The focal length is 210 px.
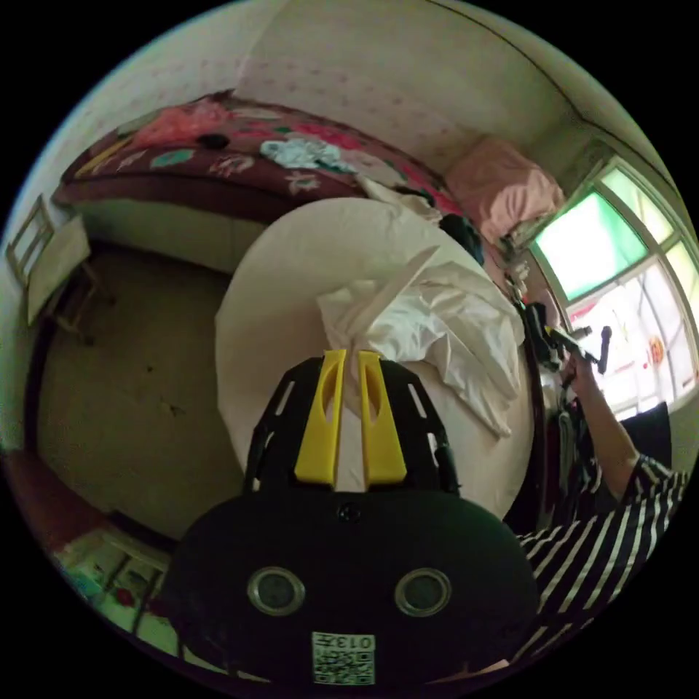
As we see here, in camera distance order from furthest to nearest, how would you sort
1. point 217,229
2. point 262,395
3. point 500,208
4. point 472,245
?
point 500,208, point 472,245, point 217,229, point 262,395

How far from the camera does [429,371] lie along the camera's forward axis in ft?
1.393

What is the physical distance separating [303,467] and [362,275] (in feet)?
1.391

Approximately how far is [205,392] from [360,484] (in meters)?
1.002

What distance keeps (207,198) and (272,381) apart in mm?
745

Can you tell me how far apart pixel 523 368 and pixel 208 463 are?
1.565m

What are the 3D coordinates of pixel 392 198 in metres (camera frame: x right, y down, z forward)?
(0.179, -0.700, 0.746)

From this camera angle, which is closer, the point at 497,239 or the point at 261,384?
the point at 261,384

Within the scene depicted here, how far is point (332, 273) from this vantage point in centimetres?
39.1

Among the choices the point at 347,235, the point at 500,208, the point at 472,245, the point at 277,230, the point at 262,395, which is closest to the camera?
the point at 262,395

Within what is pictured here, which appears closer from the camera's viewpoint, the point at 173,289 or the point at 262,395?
the point at 262,395

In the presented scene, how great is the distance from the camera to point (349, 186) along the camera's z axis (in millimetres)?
671

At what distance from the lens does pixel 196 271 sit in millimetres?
1027

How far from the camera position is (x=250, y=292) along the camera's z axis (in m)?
0.305

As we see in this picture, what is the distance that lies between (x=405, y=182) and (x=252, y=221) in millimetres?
1107

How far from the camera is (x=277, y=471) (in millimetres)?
61

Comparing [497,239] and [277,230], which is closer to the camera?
[277,230]

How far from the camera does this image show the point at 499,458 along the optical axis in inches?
18.54

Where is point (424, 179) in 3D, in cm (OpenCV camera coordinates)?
(64.9, -158.3, 137.0)

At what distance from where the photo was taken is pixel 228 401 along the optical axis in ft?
0.801

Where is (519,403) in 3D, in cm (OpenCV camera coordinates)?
(63.6, 18.3, 61.5)

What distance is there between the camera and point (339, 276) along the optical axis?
397 mm

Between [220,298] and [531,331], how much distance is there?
67.51 inches
